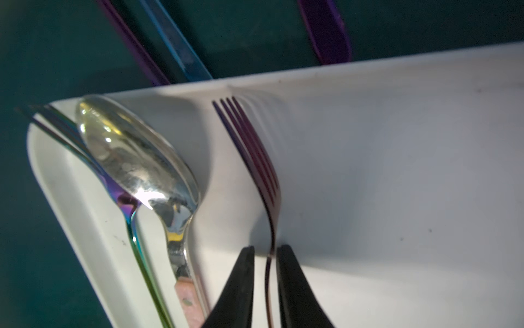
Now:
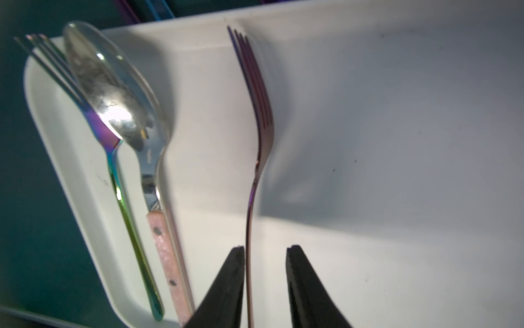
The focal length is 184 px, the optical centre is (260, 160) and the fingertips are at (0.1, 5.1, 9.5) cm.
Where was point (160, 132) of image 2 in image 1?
[191, 203]
